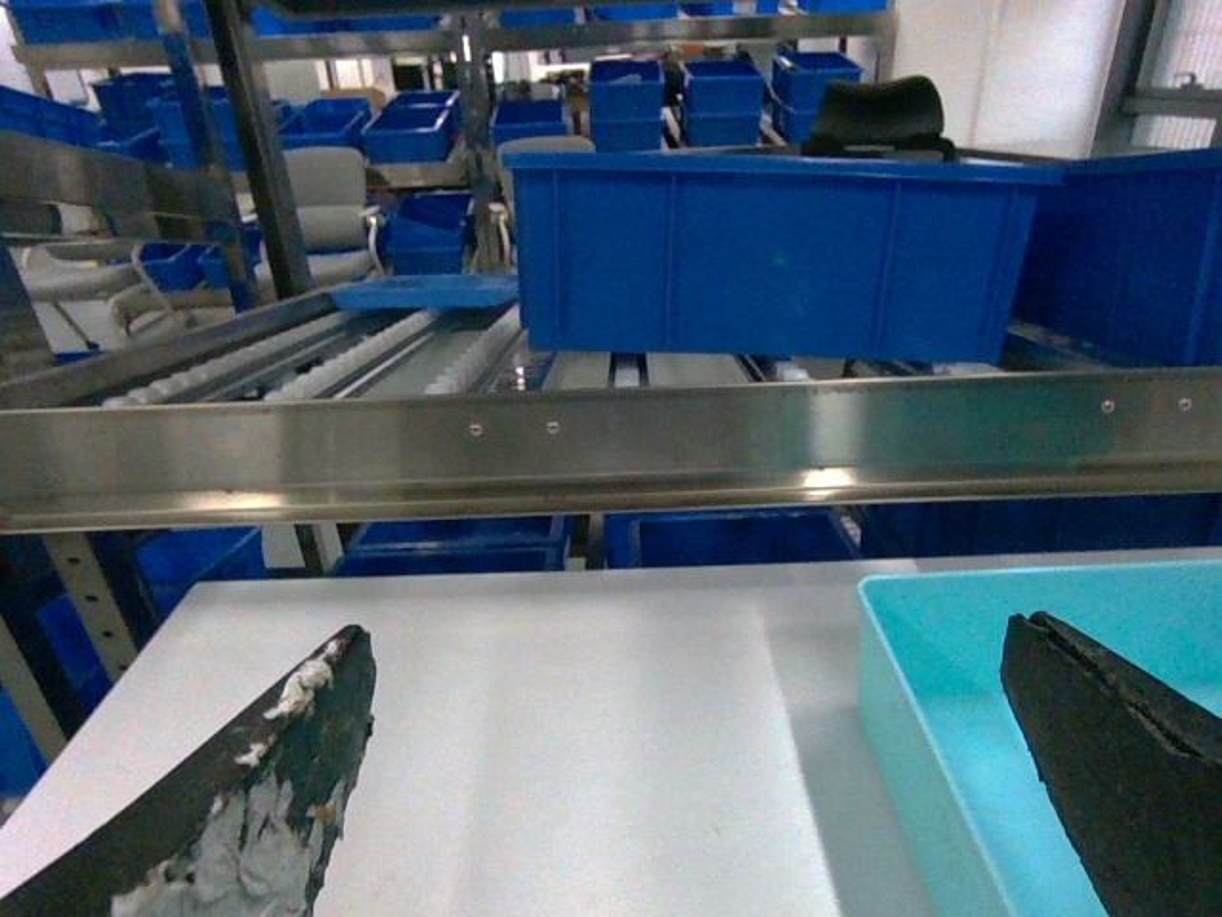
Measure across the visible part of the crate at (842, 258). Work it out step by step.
Physical size: about 42.9 cm
Endpoints: (521, 248), (1019, 264)
Size in pixels = sqrt((1019 - 521)^2 + (264 - 248)^2) = 498 px
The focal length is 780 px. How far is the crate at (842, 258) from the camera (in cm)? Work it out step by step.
Distance = focal length * physical size / size in pixels = 780 * 42.9 / 498 = 67.2 cm
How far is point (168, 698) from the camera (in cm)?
54.1
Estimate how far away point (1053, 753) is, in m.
0.096
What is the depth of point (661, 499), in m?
0.585
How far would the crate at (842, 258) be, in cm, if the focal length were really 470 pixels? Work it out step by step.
Distance = focal length * physical size / size in pixels = 470 * 42.9 / 498 = 40.5 cm
